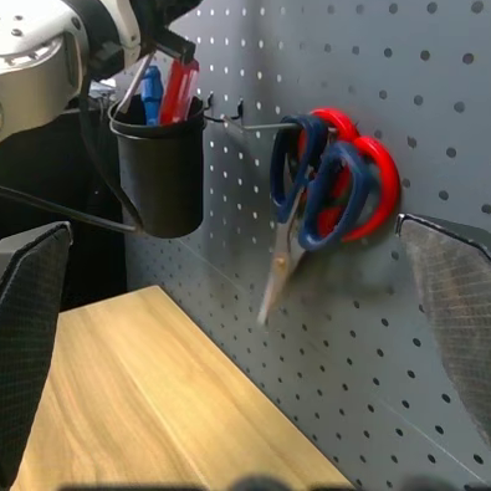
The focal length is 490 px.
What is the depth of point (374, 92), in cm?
29.2
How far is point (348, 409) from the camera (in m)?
0.356
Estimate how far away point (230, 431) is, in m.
0.415
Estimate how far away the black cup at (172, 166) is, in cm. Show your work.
Physical size ≈ 7.1 cm
Opposite edges: (121, 166), (203, 167)
Apparent size = √((203 − 121)² + (167 − 166)²) = 82 px
Depth = focal length × physical size / apparent size = 490 × 7.1 / 82 = 42.4 cm
